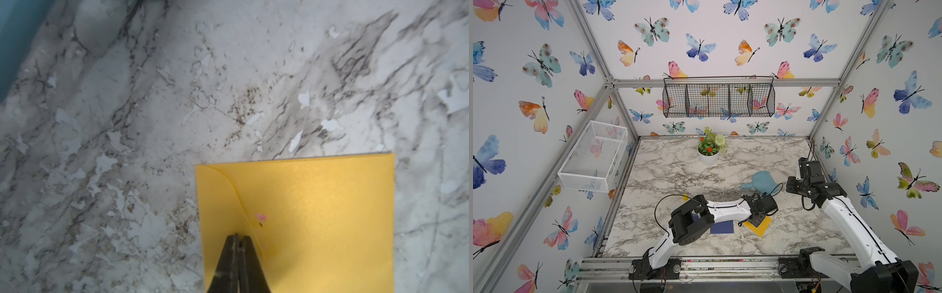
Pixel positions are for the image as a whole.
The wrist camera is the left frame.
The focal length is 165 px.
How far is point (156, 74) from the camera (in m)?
0.088
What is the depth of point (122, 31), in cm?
8.7
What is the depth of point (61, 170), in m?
0.097
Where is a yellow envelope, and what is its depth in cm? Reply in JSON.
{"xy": [316, 215], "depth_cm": 8.8}
